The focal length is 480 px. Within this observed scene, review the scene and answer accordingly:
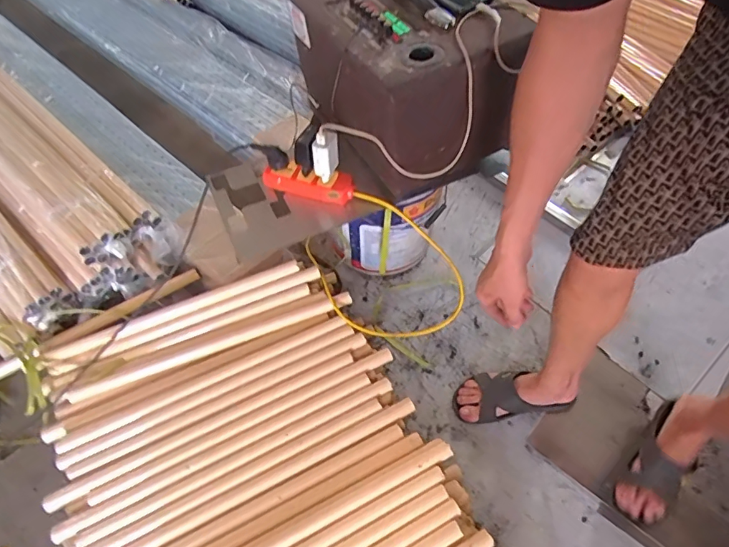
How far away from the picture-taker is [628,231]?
0.573m

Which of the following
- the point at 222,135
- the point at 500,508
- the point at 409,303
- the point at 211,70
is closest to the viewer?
the point at 500,508

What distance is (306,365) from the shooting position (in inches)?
37.22

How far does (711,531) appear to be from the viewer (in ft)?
2.781

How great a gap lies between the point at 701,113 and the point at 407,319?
0.708 m

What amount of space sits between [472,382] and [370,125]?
1.809 ft

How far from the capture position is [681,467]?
0.818m

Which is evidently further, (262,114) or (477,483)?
(262,114)

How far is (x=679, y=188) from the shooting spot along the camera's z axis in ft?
1.736

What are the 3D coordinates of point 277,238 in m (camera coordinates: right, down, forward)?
(-0.146, -0.058, 0.807)

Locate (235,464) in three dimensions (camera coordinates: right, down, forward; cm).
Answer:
(-22.5, 33.3, 83.7)

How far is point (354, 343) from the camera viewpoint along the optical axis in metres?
0.972

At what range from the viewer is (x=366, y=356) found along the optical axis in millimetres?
955

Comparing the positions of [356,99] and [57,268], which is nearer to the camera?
[356,99]

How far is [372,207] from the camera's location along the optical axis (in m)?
0.840

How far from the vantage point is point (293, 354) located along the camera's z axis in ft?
3.165

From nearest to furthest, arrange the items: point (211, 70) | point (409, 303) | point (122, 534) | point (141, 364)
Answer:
1. point (122, 534)
2. point (141, 364)
3. point (409, 303)
4. point (211, 70)

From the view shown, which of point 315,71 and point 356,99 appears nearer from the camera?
point 356,99

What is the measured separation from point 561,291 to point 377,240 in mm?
417

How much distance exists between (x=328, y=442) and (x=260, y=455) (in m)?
0.122

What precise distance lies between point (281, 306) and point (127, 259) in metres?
0.362

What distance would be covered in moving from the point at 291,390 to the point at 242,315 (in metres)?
0.199

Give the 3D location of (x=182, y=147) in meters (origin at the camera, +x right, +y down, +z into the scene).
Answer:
(-0.511, -0.354, 1.346)
